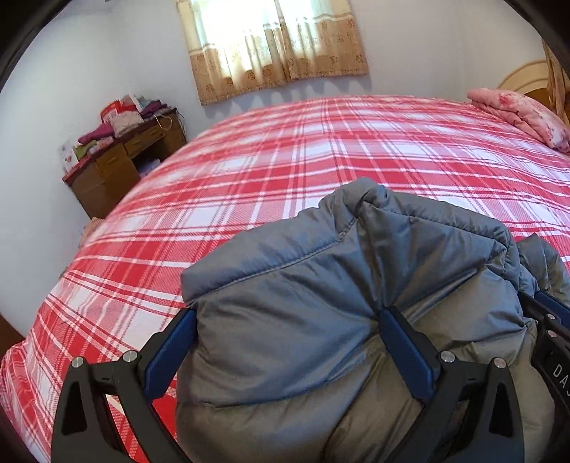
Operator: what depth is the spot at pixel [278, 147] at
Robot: Maybe 0.404 m.
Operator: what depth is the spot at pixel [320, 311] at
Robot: Maybe 0.093 m.
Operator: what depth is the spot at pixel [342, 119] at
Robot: Maybe 0.494 m.
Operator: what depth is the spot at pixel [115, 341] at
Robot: Maybe 0.153 m.
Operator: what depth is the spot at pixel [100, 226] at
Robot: Maybe 0.373 m.
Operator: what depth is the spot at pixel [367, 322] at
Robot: Maybe 0.098 m.
